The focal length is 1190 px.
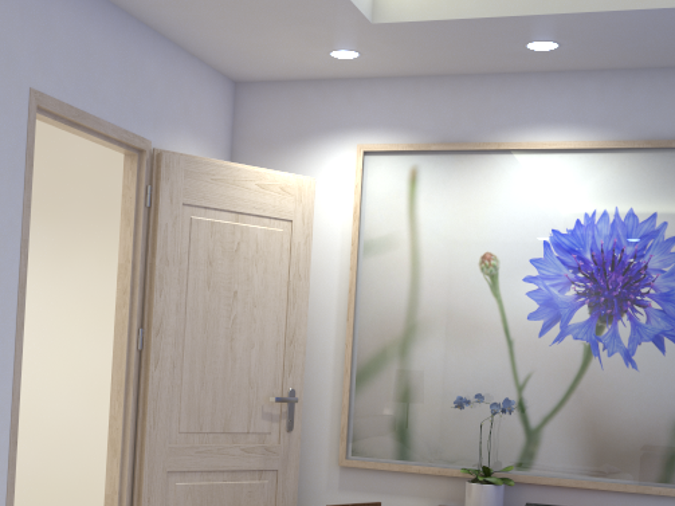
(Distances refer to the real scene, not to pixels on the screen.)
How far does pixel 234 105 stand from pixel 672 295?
2169 mm

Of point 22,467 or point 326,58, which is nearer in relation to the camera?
point 326,58

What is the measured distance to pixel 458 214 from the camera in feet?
17.5

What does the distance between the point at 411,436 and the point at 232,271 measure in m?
1.09

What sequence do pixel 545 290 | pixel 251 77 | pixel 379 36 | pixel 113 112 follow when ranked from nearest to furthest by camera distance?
pixel 113 112 → pixel 379 36 → pixel 545 290 → pixel 251 77

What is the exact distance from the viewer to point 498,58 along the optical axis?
5115 mm

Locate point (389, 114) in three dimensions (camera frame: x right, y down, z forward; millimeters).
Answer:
(230, -618, 5488)

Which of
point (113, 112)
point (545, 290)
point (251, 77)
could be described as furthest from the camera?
point (251, 77)

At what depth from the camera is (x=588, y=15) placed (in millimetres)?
4482

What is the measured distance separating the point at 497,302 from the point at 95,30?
207cm

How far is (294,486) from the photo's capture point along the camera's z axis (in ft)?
17.2

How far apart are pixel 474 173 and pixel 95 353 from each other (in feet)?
6.63

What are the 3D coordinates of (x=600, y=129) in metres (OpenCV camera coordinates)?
(1.10, -0.51, 5.22)

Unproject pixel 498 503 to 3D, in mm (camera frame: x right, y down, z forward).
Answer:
(673, 1051, 4987)

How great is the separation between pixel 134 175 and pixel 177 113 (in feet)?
1.44

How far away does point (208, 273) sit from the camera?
4966 mm

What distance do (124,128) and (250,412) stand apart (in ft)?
4.42

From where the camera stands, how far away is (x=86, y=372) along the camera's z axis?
19.0ft

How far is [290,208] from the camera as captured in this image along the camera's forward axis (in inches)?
208

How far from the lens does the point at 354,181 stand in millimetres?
5467

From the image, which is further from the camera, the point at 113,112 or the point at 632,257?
the point at 632,257

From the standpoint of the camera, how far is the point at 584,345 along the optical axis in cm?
512
